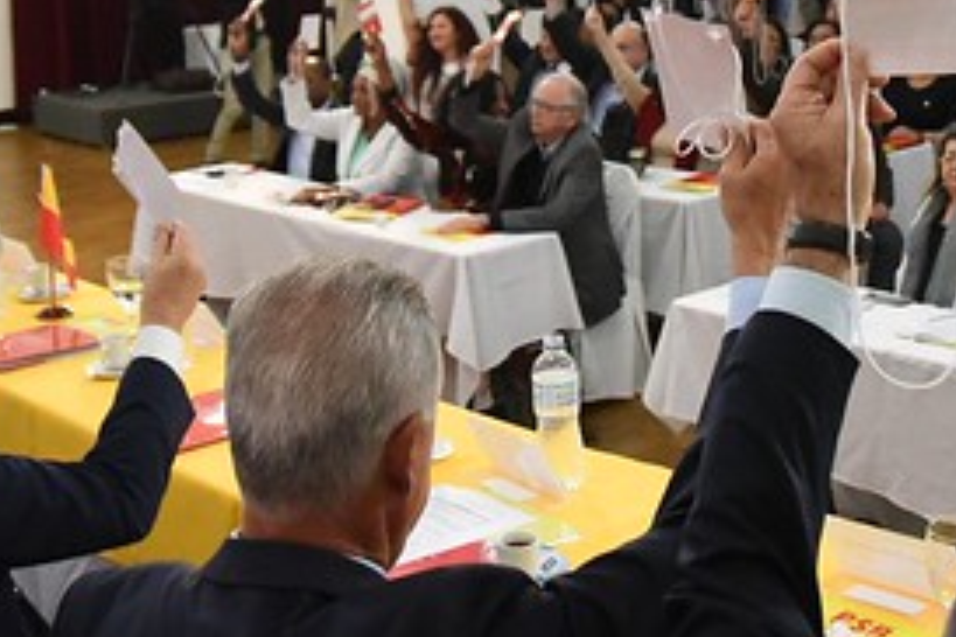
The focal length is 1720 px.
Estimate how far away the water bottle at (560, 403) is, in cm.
304.1
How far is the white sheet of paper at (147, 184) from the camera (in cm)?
307.7
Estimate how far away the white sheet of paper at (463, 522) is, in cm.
284.9
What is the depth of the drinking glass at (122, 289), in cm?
436.3
